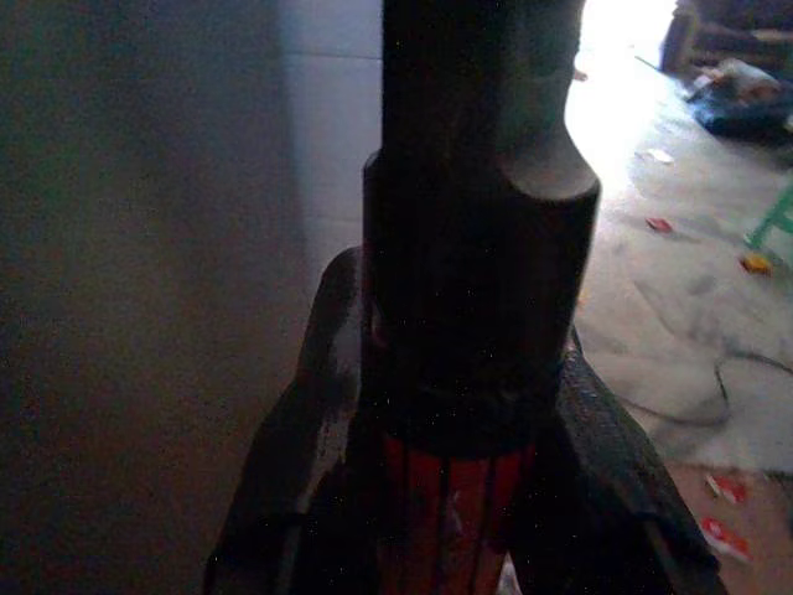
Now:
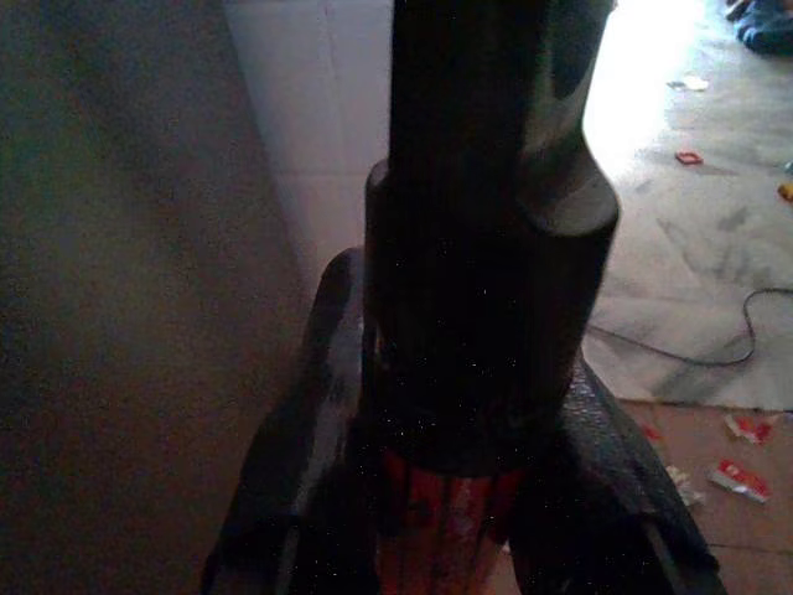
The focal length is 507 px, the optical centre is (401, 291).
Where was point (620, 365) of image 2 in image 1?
hidden
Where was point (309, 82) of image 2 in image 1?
[341, 130]
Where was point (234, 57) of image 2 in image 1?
[280, 102]
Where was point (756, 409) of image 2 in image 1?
[734, 469]
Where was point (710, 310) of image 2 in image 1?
[686, 370]
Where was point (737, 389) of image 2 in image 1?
[715, 449]
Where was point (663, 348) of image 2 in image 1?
[645, 406]
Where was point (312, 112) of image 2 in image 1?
[340, 158]
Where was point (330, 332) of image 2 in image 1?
on the gripper
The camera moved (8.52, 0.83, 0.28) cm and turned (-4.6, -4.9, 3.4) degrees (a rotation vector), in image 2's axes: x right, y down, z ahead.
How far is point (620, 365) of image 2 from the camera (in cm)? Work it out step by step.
Match in image 1: hidden, so can't triangulate
Depth ≈ 107.0 cm
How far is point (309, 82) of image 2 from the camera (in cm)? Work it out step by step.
Match in image 1: (341, 130)
Lens distortion: small
With the camera's turn undone = (341, 130) rotated by (4.6, 4.9, -3.4) degrees = (373, 88)
Disparity in x = 373 - 309 = 64 px
Pixels from centre = 373 - 401 = -28 px
Depth = (focal length * move right - pixels from centre * move ahead) / disparity = (507 * 8.52 - (-28) * 0.28) / 64 = (4319.64 - (-7.84)) / 64 = 4327.48 / 64 = 67.6 cm
